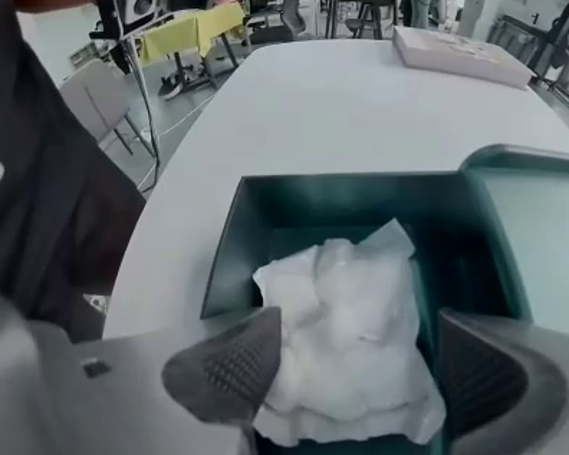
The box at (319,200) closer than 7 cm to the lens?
No.
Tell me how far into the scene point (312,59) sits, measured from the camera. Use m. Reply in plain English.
Point (312,59) is at a depth of 0.327 m.
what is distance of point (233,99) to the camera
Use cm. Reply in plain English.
The estimated depth of point (233,99) from the camera is 29.2 cm.
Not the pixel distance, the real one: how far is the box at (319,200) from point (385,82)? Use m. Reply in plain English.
The real-world distance between the box at (319,200) and point (385,82) is approximately 0.254 m.
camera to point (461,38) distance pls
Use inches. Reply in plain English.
Along the camera's viewing axis, point (461,38) is 10.2 in out.
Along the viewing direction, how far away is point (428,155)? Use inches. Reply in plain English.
From the lens, point (428,155) is about 6.9 in away.
